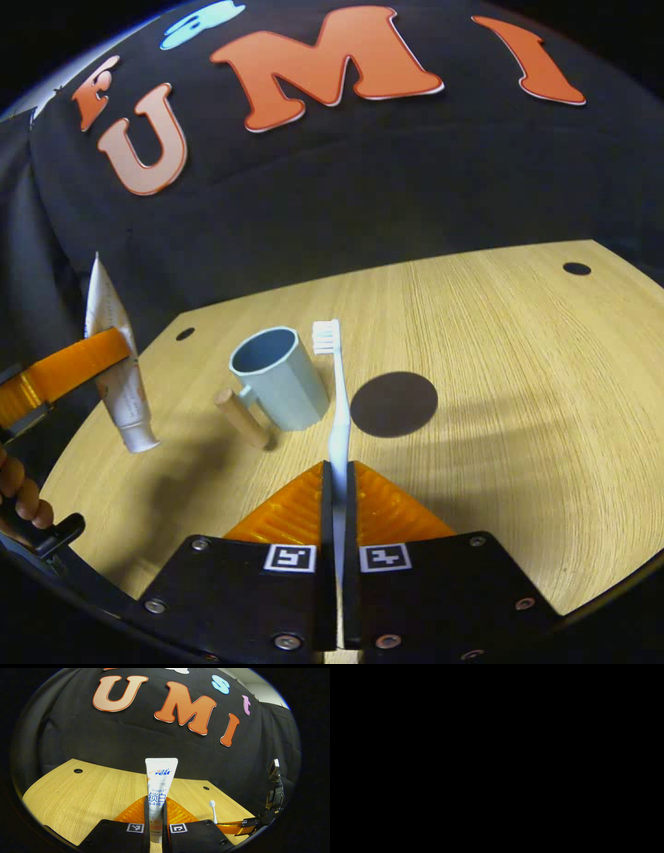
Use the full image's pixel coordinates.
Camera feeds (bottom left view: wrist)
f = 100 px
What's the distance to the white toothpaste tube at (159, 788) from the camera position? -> Roughly 0.118 m.
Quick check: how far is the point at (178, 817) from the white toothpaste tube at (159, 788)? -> Roughly 0.048 m.
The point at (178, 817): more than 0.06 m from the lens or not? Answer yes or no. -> Yes.
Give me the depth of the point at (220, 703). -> Roughly 0.588 m.
